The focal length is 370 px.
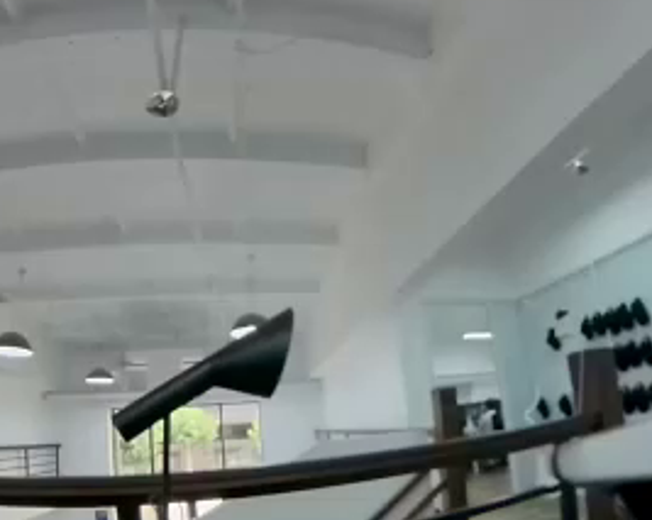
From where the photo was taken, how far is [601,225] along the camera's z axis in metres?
3.412

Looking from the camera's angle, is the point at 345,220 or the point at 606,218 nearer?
the point at 606,218

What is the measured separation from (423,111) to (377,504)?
3.379 m

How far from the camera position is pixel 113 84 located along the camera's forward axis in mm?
3169

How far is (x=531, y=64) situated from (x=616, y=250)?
2500 mm

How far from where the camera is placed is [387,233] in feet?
13.341

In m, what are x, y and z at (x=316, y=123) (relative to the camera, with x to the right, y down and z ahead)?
(-0.115, -1.462, 3.976)

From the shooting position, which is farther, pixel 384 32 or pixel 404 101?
pixel 404 101

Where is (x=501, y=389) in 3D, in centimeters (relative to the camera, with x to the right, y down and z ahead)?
(238.4, 169.1, 441.1)

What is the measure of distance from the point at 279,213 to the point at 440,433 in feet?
11.985

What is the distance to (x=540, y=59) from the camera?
72.60 inches

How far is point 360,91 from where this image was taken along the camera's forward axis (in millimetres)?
3556

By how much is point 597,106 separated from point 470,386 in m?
4.233

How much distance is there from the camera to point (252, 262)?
596.8 centimetres

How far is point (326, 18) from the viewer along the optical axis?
2778 mm

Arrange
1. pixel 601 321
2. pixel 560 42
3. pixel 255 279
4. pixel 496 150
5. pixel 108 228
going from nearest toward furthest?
pixel 560 42 → pixel 496 150 → pixel 601 321 → pixel 108 228 → pixel 255 279

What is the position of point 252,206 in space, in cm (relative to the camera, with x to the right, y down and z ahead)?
(-97.1, -72.7, 500.6)

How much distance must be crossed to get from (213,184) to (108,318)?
12.309ft

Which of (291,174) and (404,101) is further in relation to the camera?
(291,174)

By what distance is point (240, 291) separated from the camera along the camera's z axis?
6379mm

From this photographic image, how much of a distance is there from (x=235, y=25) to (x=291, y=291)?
14.999 feet

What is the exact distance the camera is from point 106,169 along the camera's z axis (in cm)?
401.1

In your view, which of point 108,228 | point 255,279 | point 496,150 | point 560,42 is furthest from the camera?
point 255,279
